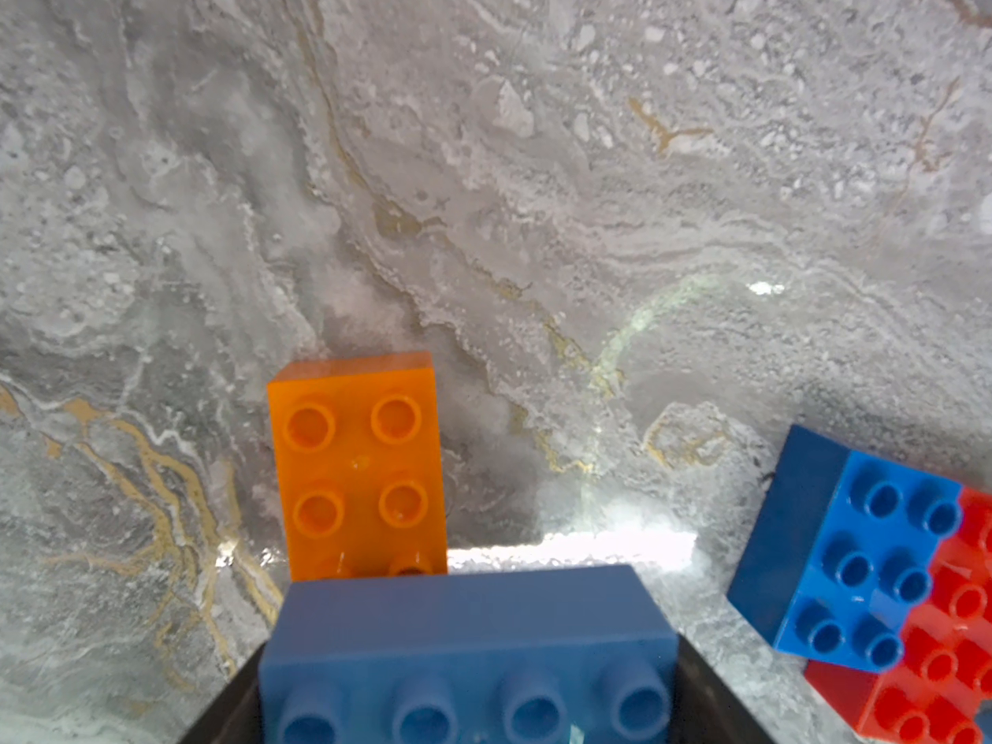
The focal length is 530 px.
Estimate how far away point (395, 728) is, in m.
0.076
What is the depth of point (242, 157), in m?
0.110
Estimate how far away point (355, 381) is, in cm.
10.0
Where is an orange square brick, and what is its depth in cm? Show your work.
Location: (351, 410)
Edges: (278, 473), (440, 461)
Span in pixels = √((440 − 278)² + (473 − 461)²) = 162 px
Actual span ≈ 3.1 cm
Depth = focal length × actual span / span in pixels = 530 × 3.1 / 162 = 10.1 cm
